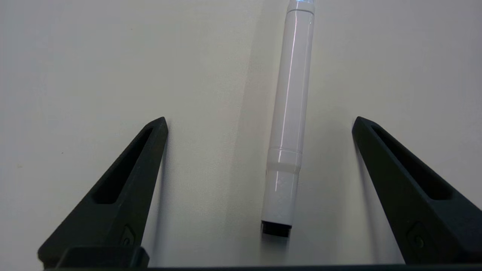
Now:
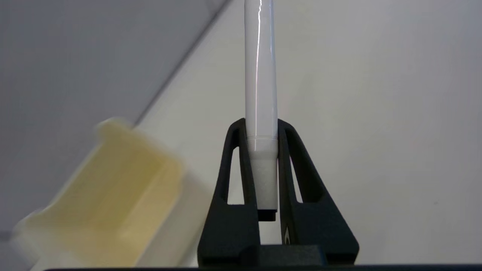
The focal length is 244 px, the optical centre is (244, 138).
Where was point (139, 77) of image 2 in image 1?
out of view
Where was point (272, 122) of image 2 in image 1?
moved
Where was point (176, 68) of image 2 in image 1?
out of view
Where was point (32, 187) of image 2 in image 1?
out of view
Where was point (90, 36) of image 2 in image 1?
out of view
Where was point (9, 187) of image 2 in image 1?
out of view
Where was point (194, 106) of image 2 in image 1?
out of view
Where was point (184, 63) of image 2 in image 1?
out of view
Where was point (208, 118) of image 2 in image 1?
out of view
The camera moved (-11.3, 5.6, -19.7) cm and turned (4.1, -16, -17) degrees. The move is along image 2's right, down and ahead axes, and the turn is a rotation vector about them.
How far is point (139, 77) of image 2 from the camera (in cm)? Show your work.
In image 1: out of view, so can't triangulate
Estimated depth ≈ 36.5 cm
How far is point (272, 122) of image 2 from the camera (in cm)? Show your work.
In image 1: it moved, so can't triangulate
Estimated depth ≈ 11.9 cm
